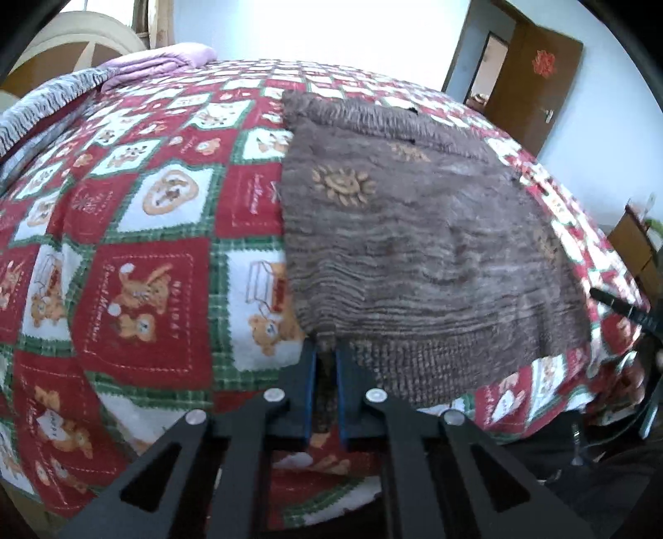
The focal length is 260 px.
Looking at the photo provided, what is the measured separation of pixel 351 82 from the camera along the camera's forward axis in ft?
1.968

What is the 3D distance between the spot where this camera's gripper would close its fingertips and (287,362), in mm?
22

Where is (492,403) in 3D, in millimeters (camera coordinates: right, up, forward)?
(125, -90, 141)

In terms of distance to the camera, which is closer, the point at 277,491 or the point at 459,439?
the point at 459,439

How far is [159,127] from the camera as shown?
0.252 metres

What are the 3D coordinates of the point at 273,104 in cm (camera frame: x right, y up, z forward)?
(-8.4, 29.0, 33.5)

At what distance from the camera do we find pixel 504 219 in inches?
9.23

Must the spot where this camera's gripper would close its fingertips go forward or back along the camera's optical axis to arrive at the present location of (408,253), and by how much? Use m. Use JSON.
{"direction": "forward", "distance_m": 0.041}

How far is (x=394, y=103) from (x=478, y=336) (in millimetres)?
591

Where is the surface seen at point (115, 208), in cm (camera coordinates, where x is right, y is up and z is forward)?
(-17.7, 6.2, 15.4)

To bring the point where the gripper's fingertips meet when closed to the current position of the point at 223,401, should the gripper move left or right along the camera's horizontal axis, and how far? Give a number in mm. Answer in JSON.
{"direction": "left", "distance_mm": 53}

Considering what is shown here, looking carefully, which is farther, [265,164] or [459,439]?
[265,164]

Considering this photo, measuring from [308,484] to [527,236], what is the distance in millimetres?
329

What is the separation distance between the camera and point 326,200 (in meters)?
0.187

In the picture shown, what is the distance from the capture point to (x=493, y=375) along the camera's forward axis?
0.147m

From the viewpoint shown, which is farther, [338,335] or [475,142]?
[475,142]

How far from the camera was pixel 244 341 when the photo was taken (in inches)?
5.19

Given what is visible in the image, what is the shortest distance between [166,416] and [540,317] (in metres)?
0.303

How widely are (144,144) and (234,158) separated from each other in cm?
14.1

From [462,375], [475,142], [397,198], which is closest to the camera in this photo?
[462,375]

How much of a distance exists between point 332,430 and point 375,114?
0.460 metres

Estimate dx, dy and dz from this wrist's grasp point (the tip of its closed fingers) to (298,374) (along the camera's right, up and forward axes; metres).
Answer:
(-0.010, -0.001, -0.039)

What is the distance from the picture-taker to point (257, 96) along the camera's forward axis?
0.361 m

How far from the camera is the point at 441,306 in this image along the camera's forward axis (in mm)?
158

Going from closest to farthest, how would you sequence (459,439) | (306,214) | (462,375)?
(459,439) → (462,375) → (306,214)

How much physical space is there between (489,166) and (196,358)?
0.461 metres

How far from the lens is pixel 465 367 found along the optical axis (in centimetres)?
14.5
